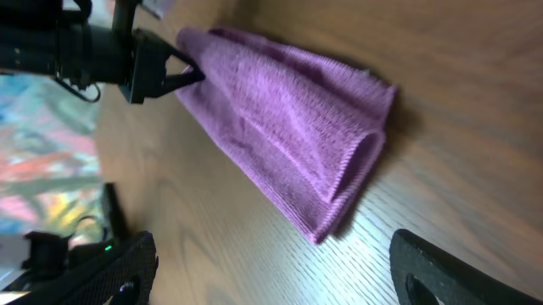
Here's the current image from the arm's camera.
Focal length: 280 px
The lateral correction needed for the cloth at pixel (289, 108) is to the right.
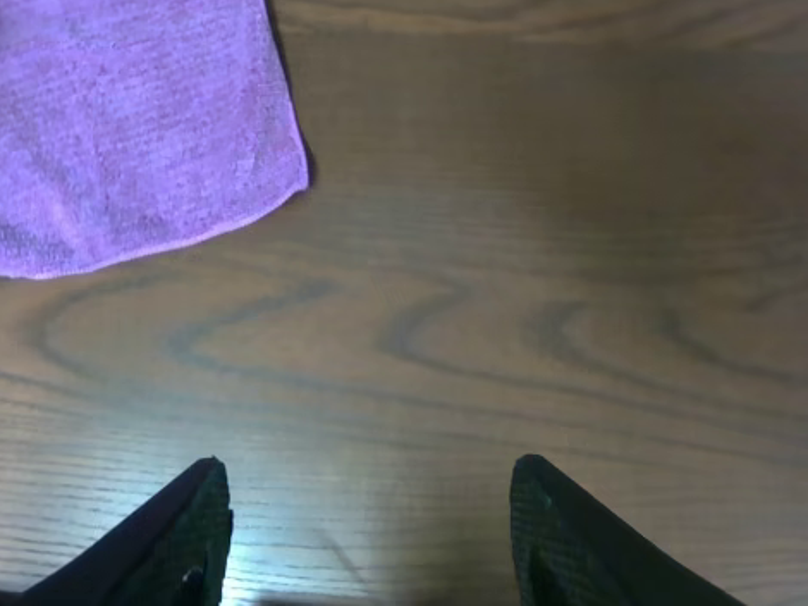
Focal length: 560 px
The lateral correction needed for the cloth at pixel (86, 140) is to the left.
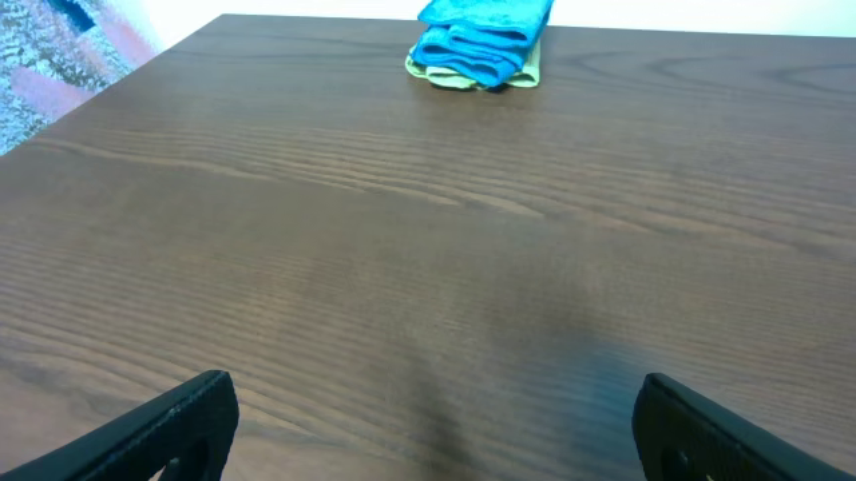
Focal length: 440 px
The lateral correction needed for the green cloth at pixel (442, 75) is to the right.
